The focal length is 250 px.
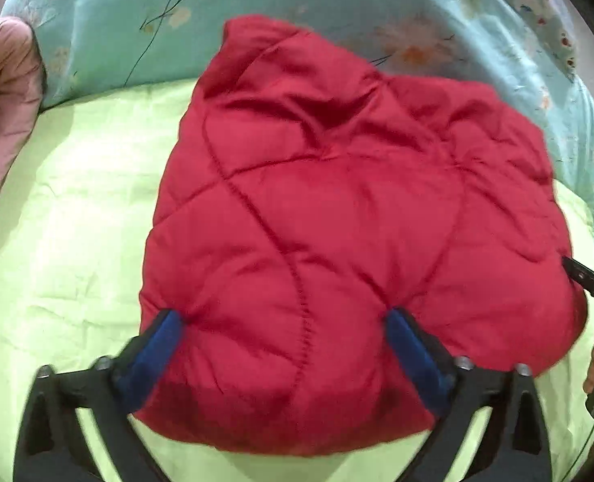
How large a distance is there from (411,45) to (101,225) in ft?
1.25

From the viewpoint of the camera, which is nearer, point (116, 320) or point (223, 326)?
point (223, 326)

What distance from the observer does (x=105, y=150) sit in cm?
19.8

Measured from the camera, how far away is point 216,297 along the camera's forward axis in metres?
0.11

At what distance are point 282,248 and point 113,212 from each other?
0.17 m

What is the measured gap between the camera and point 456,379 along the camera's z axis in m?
0.06

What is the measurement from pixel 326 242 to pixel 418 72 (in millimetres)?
288

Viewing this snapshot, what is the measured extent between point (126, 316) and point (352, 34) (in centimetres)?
35.0

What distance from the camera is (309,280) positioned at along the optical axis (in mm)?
110

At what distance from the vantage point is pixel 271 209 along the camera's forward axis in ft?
0.39

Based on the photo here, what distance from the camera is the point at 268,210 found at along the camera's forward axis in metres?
0.12

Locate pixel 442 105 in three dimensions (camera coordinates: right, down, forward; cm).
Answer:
(12.7, -11.5, 16.4)

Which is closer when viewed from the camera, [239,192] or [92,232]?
[239,192]

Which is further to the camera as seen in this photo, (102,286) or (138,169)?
(138,169)

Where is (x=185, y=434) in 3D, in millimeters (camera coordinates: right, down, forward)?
(-55, 99, 88)

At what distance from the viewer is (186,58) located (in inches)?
8.57

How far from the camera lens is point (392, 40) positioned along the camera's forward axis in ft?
0.67

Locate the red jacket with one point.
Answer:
(335, 237)
